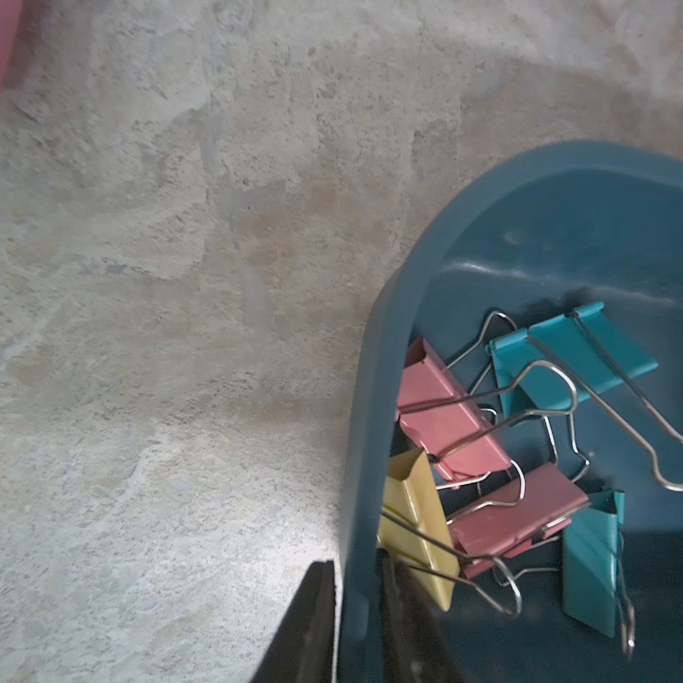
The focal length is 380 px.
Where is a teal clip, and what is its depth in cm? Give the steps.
Location: (594, 587)
Edges: (563, 577), (622, 573)
Apparent size = √((622 − 563)² + (577 − 573)²) = 59 px
Actual size ≈ 2.4 cm
Distance = focal length × actual size / apparent size = 380 × 2.4 / 59 = 15.5 cm
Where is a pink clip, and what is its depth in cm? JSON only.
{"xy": [439, 428], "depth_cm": 13.5}
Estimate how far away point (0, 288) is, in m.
0.112
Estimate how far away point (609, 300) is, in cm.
15.8
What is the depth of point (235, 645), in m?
0.141
